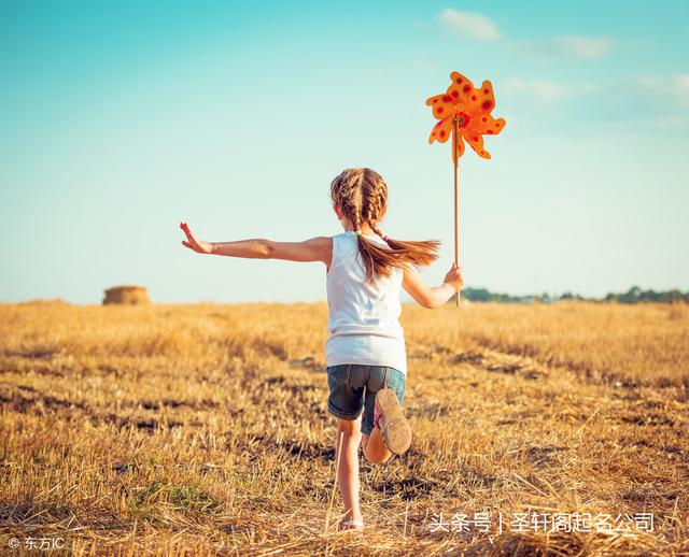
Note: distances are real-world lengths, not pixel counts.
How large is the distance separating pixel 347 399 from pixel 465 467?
2176 millimetres

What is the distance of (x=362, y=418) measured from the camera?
4.22 meters

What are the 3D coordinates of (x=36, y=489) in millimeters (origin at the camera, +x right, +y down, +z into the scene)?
(-2055, 1409, 4848)

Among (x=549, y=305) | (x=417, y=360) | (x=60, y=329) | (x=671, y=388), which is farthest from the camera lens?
(x=549, y=305)

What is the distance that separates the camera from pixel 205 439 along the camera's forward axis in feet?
22.2

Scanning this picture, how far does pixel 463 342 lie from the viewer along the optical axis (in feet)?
49.4

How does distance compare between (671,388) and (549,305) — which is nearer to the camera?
(671,388)

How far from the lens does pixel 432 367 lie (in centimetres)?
1173

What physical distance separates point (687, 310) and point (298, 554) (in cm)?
2201

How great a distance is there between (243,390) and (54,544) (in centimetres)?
606

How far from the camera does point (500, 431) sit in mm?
7332

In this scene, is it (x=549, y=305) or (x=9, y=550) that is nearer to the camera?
(x=9, y=550)

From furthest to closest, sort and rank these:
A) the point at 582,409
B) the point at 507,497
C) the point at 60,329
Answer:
the point at 60,329, the point at 582,409, the point at 507,497

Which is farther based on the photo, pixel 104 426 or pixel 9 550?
pixel 104 426

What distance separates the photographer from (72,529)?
4078mm

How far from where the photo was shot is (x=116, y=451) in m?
6.12

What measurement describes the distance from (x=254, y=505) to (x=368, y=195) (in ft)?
7.45

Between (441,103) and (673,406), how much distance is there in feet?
18.1

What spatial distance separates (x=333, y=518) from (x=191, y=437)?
293 centimetres

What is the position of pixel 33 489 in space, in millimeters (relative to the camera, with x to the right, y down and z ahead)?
(-2069, 1409, 4848)

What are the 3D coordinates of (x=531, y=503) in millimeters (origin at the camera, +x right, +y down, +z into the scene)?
(1253, 1513, 4883)

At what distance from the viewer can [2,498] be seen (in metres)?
4.74

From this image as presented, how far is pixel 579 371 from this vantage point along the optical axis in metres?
12.1
